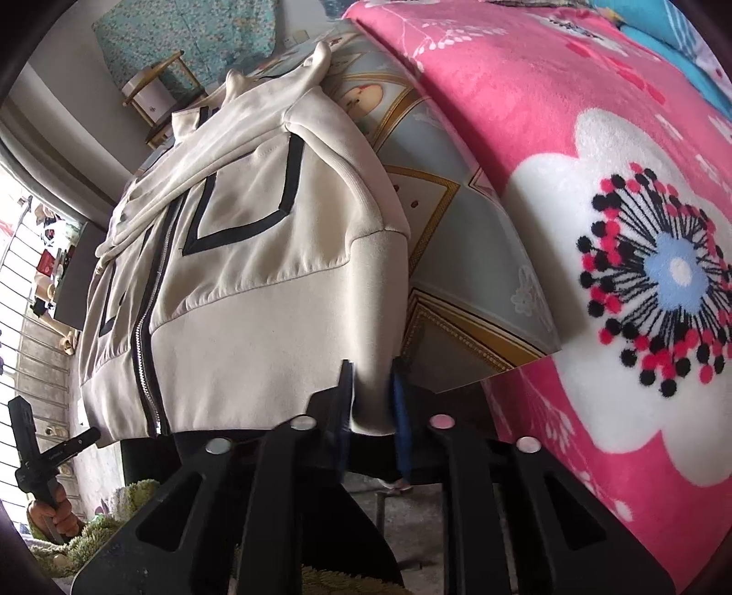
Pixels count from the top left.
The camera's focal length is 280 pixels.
| distance from the spot at pixel x=450, y=437 to the spot at pixel x=453, y=353 (mm) | 58 |
| the spot at pixel x=445, y=379 distance to camera (mm) | 121 |
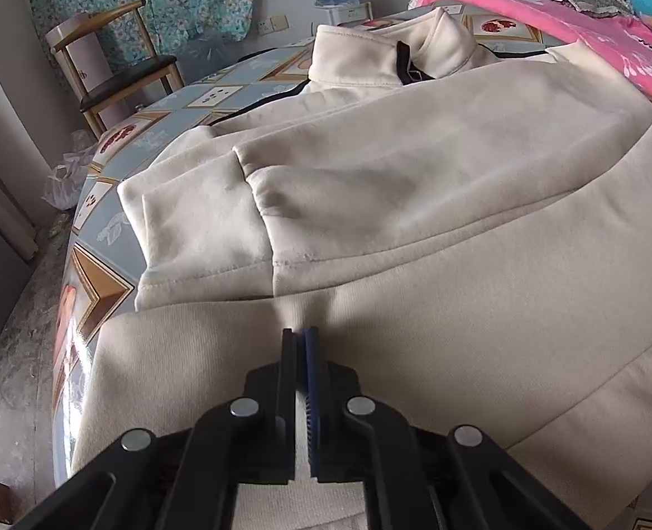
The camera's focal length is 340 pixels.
| distance from the spot at pixel x=276, y=0 to the spot at pixel x=28, y=280 (mm) | 1807 |
| the spot at pixel x=265, y=8 distance to camera (mm) | 1441 |
